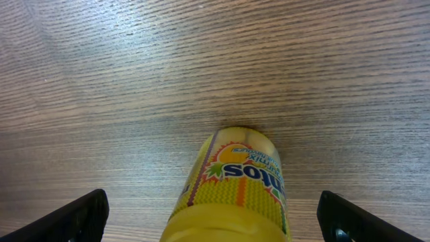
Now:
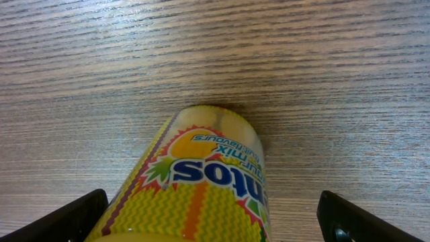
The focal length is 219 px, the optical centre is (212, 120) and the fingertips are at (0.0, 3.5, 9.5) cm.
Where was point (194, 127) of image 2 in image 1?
[231, 143]
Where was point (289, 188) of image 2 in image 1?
[303, 190]
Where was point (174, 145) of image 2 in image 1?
[220, 155]
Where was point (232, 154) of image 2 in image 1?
[259, 160]
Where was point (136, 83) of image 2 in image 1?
[185, 111]
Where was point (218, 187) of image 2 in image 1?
[253, 179]
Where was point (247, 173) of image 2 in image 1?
[270, 172]
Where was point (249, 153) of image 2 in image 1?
[270, 160]
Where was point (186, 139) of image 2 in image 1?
[228, 151]
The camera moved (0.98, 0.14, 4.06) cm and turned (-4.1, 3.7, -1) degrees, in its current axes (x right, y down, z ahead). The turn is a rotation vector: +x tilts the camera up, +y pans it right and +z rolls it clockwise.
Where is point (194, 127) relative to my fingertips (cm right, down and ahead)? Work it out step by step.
Same point in image 1: (231, 143)
Lens distortion: small
Without the rotation = (231, 143) rotated by (4.1, -3.7, 1) degrees = (216, 127)
Parallax in x = 216 - 194 = 22 px
Pixels from centre = 216 - 212 = 4 px
Depth = (focal length * move right - pixels from centre * move ahead) / parallax = (219 * 0.98 - 4 * 4.06) / 22 = (214.62 - 16.24) / 22 = 198.38 / 22 = 9.0 cm
Right of the camera = (x - centre x) * depth / focal length = (194 - 212) * 9.0 / 219 = -0.7 cm
Down from the camera = (y - centre y) * depth / focal length = (127 - 120) * 9.0 / 219 = 0.3 cm
Offset = (right, down, depth) - fingertips = (-0.7, 0.3, 9.0) - (0.0, 3.5, 9.5) = (-0.7, -3.2, -0.5) cm
Is that point where the fingertips would close? no
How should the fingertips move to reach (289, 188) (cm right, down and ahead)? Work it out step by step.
Same point in image 1: (303, 190)
Lens distortion: small
Without the rotation = (303, 190) rotated by (4.1, -3.7, 1) degrees = (284, 173)
Parallax in y = 173 - 188 = -15 px
Pixels from centre = 173 - 120 = 53 px
Depth = (focal length * move down - pixels from centre * move ahead) / parallax = (219 * 0.14 - 53 * 4.06) / (-15) = (30.66 - 215.18) / (-15) = -184.52 / (-15) = 12.3 cm
Right of the camera = (x - centre x) * depth / focal length = (289 - 212) * 12.3 / 219 = 4.3 cm
Down from the camera = (y - centre y) * depth / focal length = (188 - 120) * 12.3 / 219 = 3.8 cm
Offset = (right, down, depth) - fingertips = (4.3, 3.8, 12.3) - (0.0, 3.5, 9.5) = (4.3, 0.3, 2.8) cm
Is that point where the fingertips would close? no
